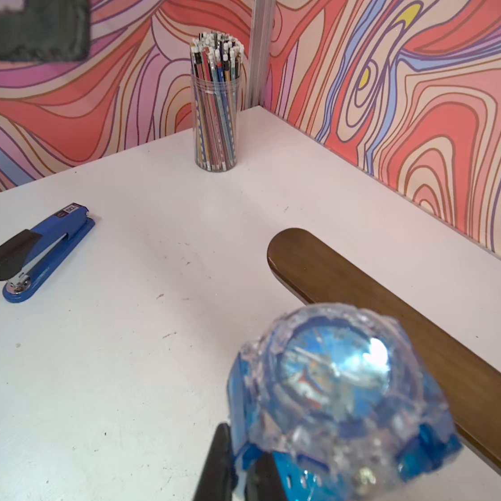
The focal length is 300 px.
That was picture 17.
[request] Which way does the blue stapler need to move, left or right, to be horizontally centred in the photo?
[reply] right
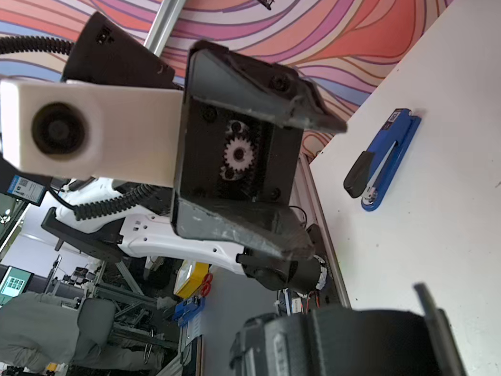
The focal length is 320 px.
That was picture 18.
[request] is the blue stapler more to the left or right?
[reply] right
